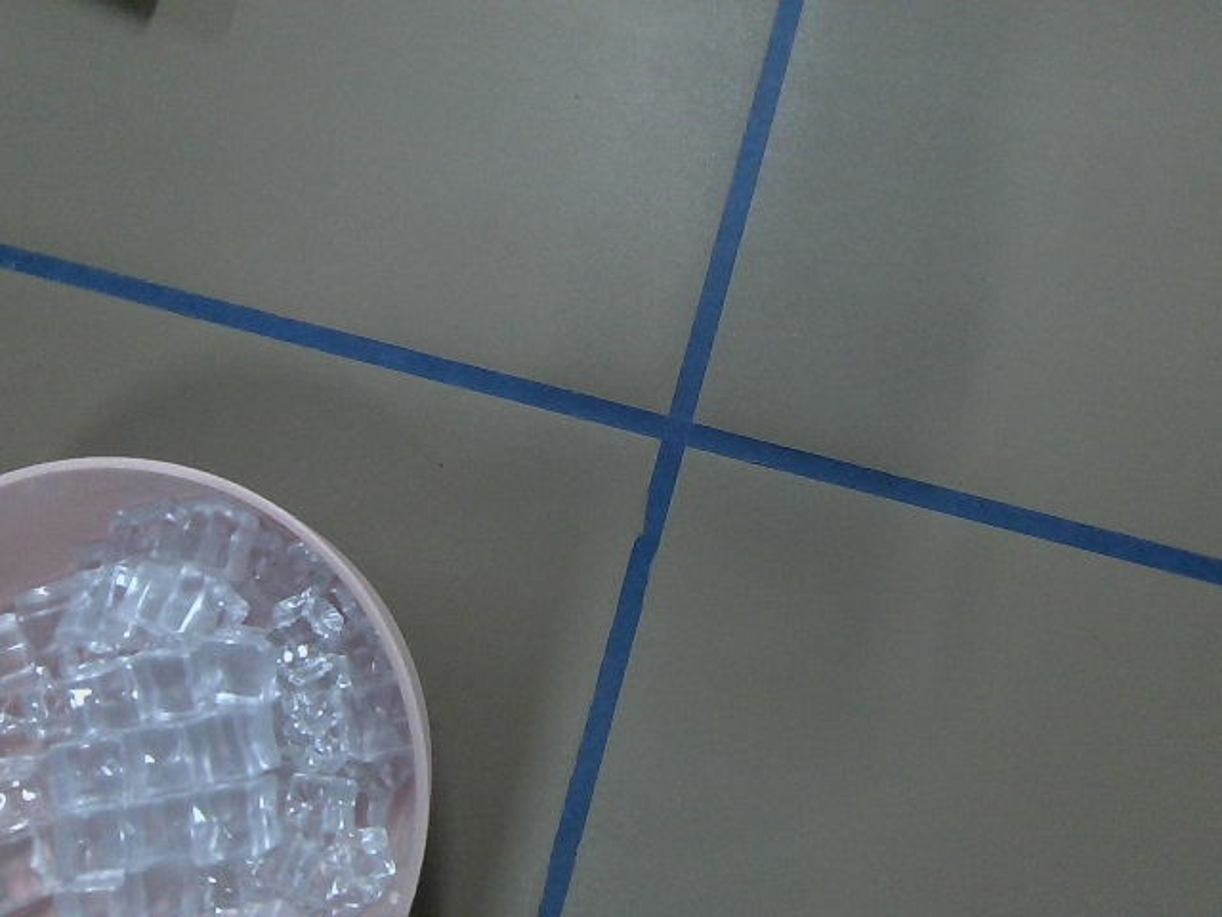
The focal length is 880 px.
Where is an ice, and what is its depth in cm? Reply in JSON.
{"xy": [319, 803], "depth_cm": 30.3}
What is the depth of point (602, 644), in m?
0.355
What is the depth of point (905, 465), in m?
0.357
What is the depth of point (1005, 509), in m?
0.355
